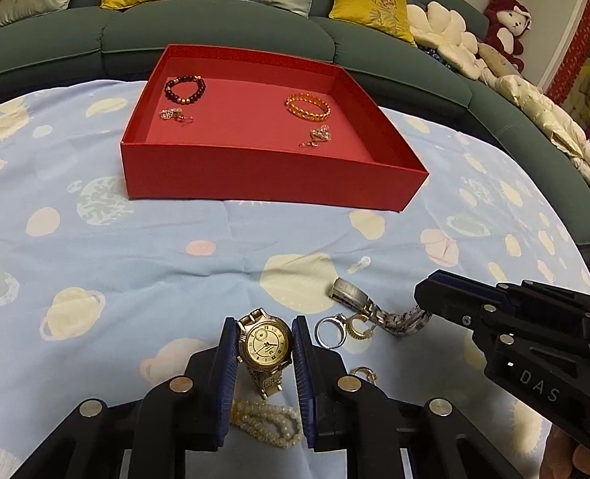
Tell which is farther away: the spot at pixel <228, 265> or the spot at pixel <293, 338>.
the spot at pixel <228, 265>
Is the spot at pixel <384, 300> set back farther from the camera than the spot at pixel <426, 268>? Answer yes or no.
no
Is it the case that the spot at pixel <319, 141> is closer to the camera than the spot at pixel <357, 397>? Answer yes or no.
no
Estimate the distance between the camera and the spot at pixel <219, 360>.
8.8 centimeters
